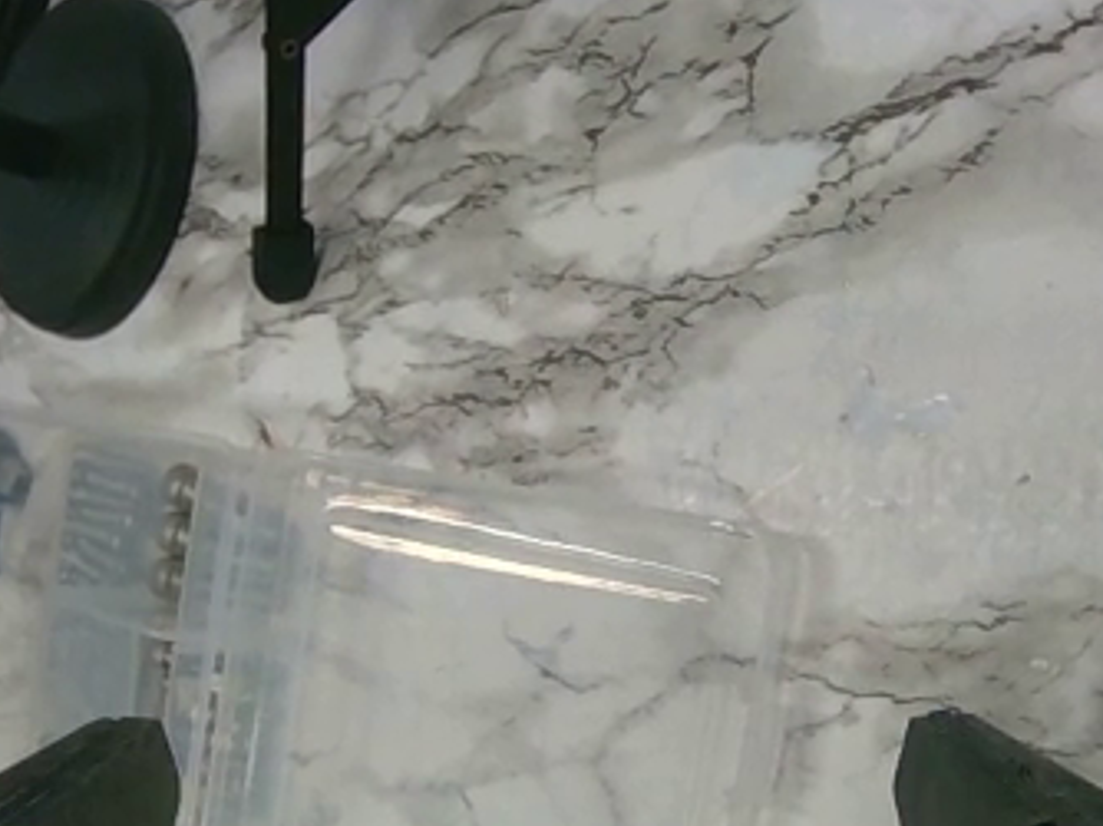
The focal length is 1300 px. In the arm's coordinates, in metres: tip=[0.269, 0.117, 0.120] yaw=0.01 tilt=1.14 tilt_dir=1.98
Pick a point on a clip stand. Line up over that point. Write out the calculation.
Clip stand: pixel (84, 143)
Where the gripper would land: (937, 737)
Gap right in the picture ≈ -0.260 m
Gap up in the picture ≈ 0.183 m
Picture right, in the arm's axes = (cos(yaw), sin(yaw)) = (cos(0.01), sin(0.01)) = (1.000, 0.010)
Picture up, in the arm's axes = (-sin(yaw), cos(yaw)) = (-0.010, 1.000)
Move = gap right * picture right + gap up * picture up = -0.260 * (1.000, 0.010) + 0.183 * (-0.010, 1.000) = (-0.262, 0.180) m
Target = tip + move = (0.269, 0.117) + (-0.262, 0.180) = (0.007, 0.297) m
Length of the move = sqrt((-0.262)^2 + 0.180^2) = 0.318 m
Lined up before moving (within 0.02 m)? 0.318 >= 0.02, so no
